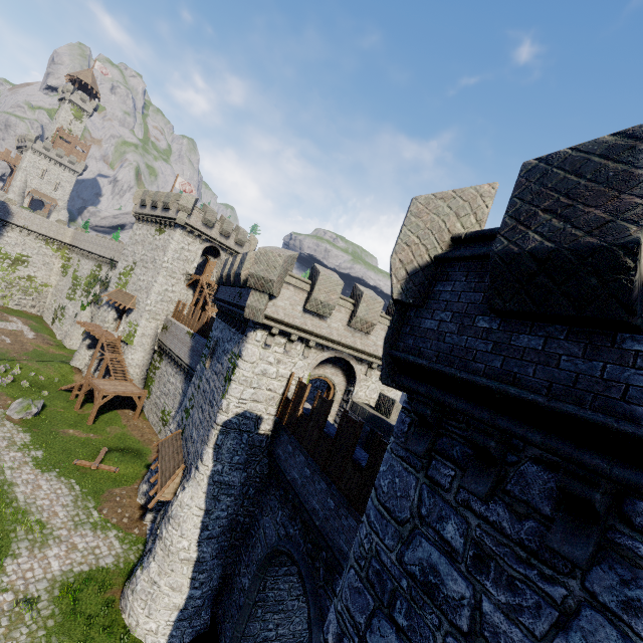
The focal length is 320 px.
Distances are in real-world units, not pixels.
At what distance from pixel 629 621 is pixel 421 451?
7.69ft

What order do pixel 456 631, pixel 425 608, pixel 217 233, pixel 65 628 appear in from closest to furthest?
pixel 456 631
pixel 425 608
pixel 65 628
pixel 217 233

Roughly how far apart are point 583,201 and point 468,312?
5.70ft

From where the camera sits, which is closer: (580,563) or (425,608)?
(580,563)

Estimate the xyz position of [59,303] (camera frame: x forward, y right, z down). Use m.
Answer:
(52.19, -42.48, -2.85)

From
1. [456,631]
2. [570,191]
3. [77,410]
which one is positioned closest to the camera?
[570,191]

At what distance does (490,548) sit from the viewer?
12.0 feet

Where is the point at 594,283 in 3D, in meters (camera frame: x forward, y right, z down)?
(2.88, 2.44, -0.34)

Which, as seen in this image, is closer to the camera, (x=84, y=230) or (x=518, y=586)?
(x=518, y=586)

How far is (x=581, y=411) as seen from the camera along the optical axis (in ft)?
9.60

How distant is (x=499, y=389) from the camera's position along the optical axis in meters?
3.61

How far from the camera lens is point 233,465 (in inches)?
577

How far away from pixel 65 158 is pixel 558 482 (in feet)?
354

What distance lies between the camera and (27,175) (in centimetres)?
7450

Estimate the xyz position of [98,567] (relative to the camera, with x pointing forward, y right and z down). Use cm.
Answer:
(1570, -1087, 1200)

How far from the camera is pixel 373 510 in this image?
526 cm

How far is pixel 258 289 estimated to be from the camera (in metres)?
14.1

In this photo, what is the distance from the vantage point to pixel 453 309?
4.61m

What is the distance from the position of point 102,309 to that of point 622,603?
153 ft

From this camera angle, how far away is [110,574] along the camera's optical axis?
15.6 metres

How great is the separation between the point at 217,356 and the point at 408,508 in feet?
51.3

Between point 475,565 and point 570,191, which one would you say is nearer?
point 570,191

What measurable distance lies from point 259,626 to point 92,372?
3339cm
